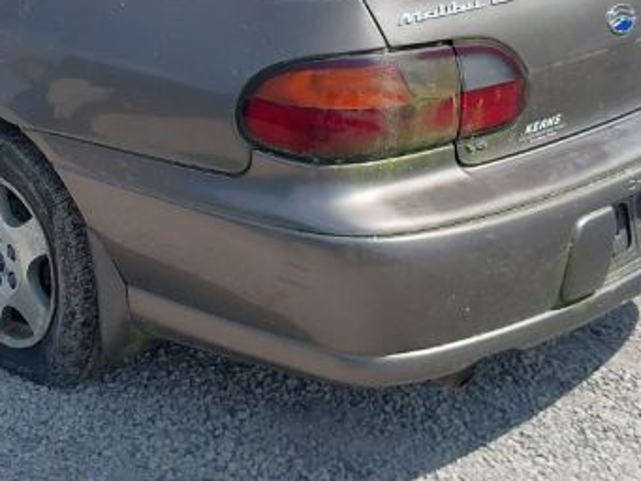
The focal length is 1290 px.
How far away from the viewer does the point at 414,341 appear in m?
2.74

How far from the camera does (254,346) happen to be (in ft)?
9.31

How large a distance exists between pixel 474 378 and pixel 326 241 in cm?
103

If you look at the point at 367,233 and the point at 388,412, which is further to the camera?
the point at 388,412

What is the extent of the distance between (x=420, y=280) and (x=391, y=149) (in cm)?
27

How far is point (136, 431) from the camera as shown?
3176mm

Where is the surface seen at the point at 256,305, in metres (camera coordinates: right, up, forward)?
(-0.14, -0.14, 2.76)

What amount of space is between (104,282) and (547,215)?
103cm

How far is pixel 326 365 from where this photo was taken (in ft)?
9.04

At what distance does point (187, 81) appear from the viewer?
2.72 m

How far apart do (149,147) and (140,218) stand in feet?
0.56

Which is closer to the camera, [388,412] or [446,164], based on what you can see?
[446,164]

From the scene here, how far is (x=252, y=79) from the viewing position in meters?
2.64

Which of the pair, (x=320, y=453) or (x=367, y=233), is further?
(x=320, y=453)

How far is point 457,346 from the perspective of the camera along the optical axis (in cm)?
280

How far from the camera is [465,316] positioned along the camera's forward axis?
2.77 meters

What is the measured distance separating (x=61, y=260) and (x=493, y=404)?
3.80ft

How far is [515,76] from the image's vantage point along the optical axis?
280cm

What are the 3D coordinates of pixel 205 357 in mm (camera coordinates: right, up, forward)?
(-313, -319, 3532)

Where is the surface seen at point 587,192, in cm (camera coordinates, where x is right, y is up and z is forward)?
(57, 11, 290)

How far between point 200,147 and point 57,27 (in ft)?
1.68
